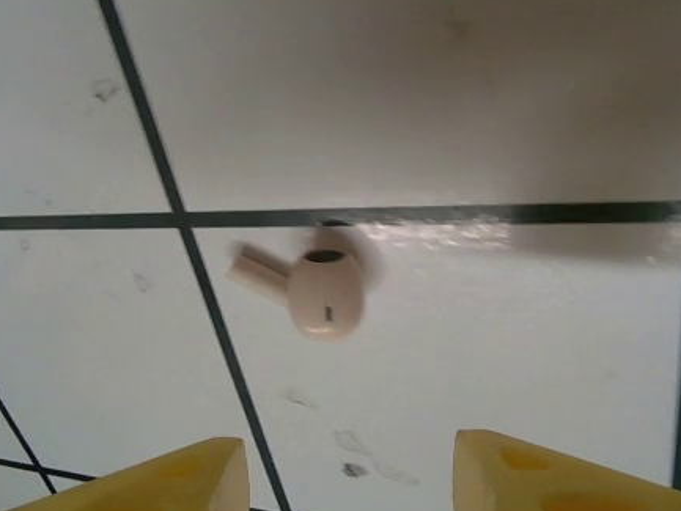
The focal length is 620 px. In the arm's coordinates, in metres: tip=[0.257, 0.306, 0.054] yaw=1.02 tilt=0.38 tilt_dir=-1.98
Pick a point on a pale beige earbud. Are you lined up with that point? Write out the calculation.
Pale beige earbud: at (323, 286)
Where the gripper would land: (419, 311)
Gap right in the picture ≈ -0.017 m
Gap up in the picture ≈ 0.008 m
Picture right, in the arm's axes = (cos(yaw), sin(yaw)) = (cos(1.02), sin(1.02)) = (0.523, 0.852)
Picture up, in the arm's axes = (-sin(yaw), cos(yaw)) = (-0.852, 0.523)
Move = gap right × picture right + gap up × picture up = -0.017 × (0.523, 0.852) + 0.008 × (-0.852, 0.523) = (-0.016, -0.010) m
Goal = tip + move = (0.257, 0.306) + (-0.016, -0.010) = (0.241, 0.296) m
Distance to move = √((-0.016)² + (-0.010)²) = 0.019 m
Lined up (within 0.02 m)? 0.019 < 0.02, so yes
